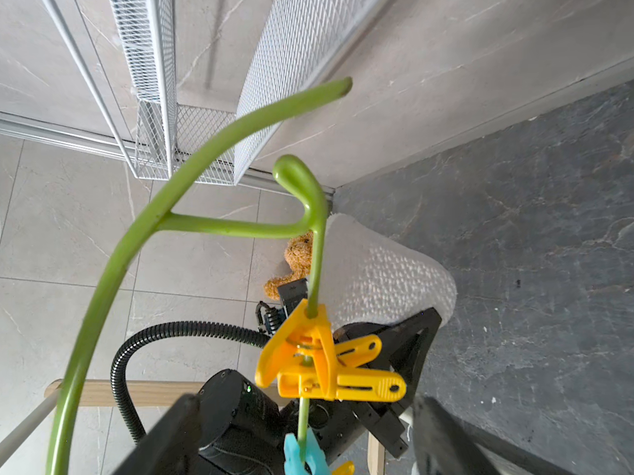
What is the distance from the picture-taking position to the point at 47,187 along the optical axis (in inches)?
26.80

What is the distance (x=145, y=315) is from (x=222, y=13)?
0.629 metres

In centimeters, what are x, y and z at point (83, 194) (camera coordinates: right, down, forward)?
(-50.2, -8.7, 70.4)

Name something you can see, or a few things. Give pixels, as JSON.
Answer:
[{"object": "yellow clip", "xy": [325, 366]}]

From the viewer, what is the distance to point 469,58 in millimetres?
328

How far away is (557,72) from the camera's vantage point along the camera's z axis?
327 millimetres

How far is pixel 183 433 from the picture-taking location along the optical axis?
0.083 meters

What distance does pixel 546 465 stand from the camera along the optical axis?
321 millimetres

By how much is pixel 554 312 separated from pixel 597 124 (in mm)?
168

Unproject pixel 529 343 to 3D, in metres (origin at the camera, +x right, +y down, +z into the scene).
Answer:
(0.214, 0.099, 0.348)

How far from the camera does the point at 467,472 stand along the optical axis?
6.9 centimetres

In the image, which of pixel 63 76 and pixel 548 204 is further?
pixel 63 76

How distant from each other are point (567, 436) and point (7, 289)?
901mm

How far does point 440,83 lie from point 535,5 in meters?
0.118

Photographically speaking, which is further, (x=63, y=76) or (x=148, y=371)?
(x=148, y=371)

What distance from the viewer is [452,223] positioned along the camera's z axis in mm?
462

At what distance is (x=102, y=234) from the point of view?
0.715 m

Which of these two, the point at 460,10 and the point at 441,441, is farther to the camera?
the point at 460,10
